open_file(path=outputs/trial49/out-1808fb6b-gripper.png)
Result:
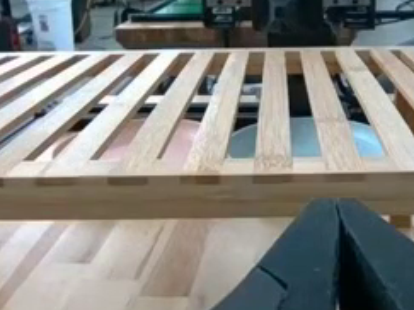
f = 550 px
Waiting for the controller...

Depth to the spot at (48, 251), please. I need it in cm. Approximately 51.1 centimeters.
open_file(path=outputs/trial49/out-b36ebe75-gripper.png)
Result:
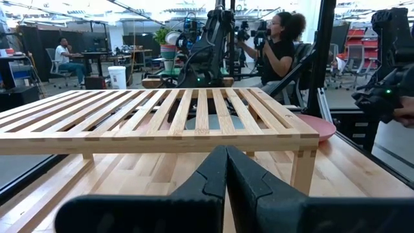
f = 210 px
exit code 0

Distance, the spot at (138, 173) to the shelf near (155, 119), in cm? Approximately 24.0 centimeters.
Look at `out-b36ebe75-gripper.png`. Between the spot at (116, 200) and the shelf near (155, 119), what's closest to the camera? The spot at (116, 200).
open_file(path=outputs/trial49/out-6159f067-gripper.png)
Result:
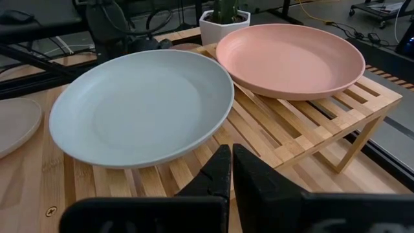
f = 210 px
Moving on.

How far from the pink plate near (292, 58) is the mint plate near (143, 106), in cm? Approximately 22.6 centimeters.
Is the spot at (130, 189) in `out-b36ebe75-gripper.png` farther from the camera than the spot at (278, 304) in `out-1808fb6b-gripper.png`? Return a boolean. True
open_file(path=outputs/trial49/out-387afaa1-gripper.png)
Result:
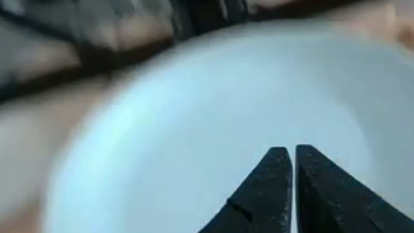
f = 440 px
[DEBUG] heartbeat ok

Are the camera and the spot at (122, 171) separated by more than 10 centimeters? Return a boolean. True
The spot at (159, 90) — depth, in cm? Approximately 25.7 centimeters.
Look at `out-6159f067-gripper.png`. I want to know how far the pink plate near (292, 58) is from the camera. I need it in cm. Approximately 31.6 centimeters.
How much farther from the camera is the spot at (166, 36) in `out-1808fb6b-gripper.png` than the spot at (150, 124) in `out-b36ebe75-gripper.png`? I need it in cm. 155.2 centimeters.
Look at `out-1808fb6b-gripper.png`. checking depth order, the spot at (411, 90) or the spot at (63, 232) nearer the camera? The spot at (411, 90).
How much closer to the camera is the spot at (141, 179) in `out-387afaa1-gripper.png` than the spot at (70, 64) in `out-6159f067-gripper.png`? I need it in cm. 44.1 centimeters.
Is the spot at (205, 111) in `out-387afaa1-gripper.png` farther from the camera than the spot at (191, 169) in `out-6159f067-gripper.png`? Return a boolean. True
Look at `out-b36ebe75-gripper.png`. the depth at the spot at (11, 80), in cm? Approximately 337.3 centimeters.
